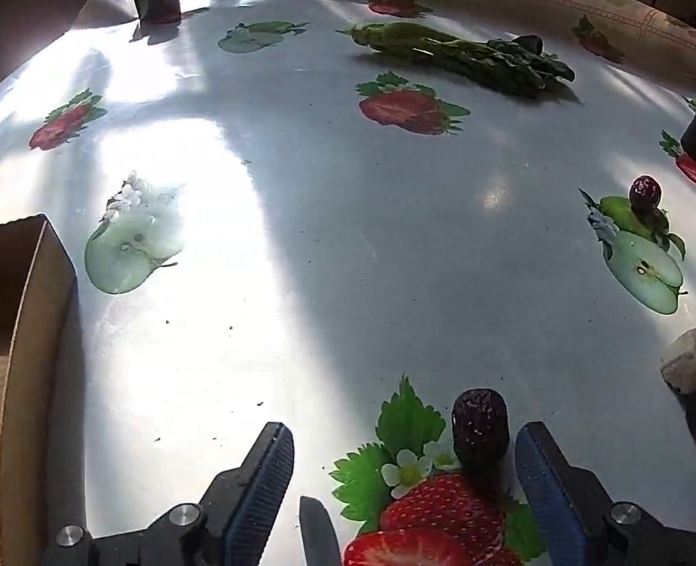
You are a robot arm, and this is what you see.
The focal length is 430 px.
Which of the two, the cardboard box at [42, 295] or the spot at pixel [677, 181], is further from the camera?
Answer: spot at pixel [677, 181]
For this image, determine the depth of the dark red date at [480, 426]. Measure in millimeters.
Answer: 124
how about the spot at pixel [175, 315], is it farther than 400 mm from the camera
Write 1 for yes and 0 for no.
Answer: 0
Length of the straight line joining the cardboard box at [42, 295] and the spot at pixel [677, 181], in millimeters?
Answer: 404
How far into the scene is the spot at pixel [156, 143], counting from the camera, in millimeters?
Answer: 238
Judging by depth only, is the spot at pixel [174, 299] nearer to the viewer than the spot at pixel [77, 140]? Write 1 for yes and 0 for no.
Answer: 1
